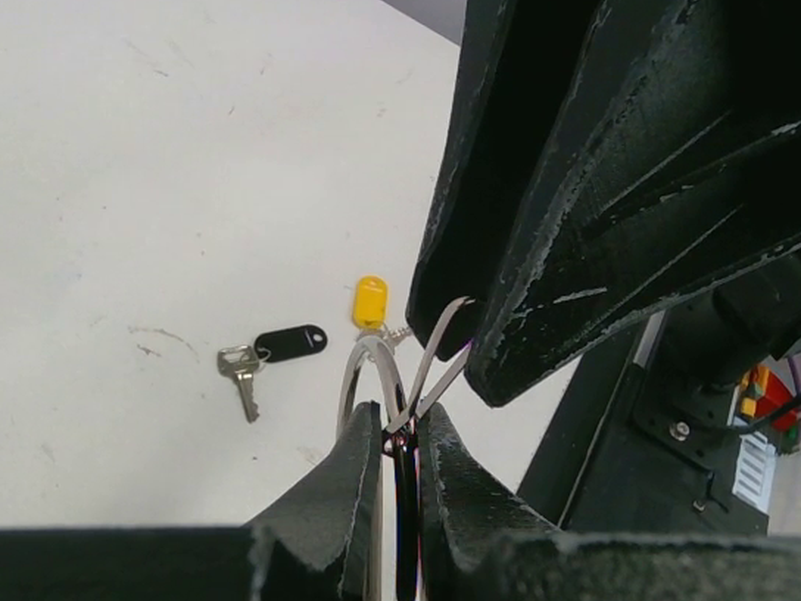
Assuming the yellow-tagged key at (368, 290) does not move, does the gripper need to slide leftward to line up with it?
Yes.
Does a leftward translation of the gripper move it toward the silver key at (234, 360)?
Yes.
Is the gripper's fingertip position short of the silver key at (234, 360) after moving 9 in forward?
No.
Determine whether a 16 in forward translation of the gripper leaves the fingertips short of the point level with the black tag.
No.
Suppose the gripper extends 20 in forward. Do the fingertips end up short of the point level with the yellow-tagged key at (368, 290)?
No.
